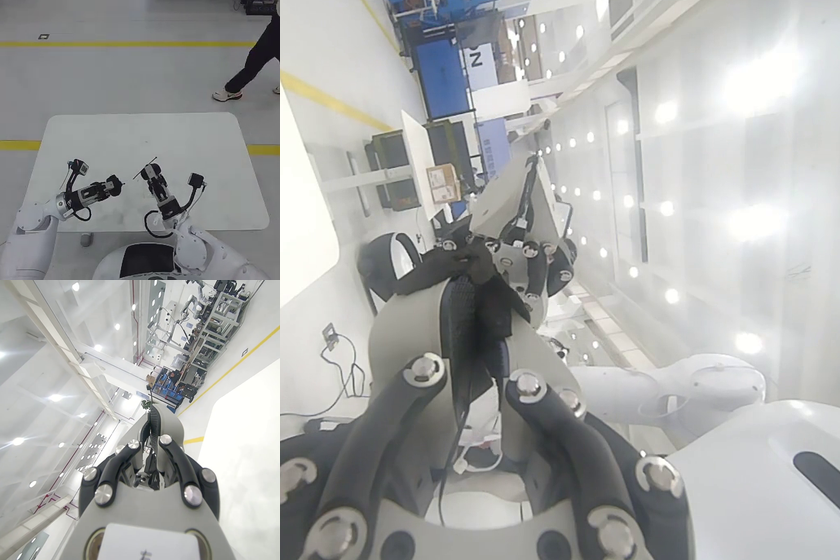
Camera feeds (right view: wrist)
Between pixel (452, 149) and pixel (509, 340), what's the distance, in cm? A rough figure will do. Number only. 321
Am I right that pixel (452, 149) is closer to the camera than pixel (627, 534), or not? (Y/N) N.
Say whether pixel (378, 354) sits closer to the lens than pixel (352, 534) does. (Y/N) N.
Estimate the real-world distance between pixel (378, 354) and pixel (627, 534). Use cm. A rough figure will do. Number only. 8
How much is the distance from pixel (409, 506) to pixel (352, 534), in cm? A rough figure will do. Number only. 2
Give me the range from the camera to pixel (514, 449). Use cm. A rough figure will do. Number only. 9
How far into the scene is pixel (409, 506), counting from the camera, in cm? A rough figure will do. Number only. 7
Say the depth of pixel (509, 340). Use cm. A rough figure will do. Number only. 11
